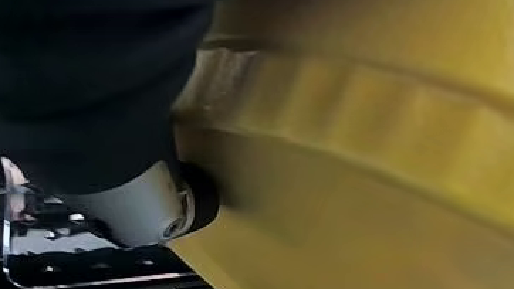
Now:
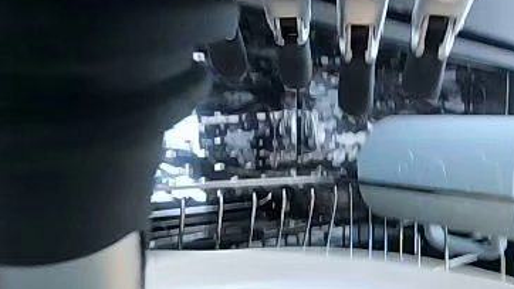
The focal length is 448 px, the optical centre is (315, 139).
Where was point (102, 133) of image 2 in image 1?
on the gripper
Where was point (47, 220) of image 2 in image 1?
on the gripper
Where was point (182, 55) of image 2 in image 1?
on the gripper
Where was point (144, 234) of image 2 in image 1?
on the gripper
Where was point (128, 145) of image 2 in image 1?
on the gripper
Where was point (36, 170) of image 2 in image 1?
on the gripper
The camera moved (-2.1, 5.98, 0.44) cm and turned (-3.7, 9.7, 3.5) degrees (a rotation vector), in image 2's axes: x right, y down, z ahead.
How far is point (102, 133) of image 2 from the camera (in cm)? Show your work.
Match in image 1: it moves with the camera, so can't triangulate
Estimated depth ≈ 5.6 cm
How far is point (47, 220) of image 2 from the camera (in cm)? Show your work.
Match in image 1: it moves with the camera, so can't triangulate
Estimated depth ≈ 5.8 cm
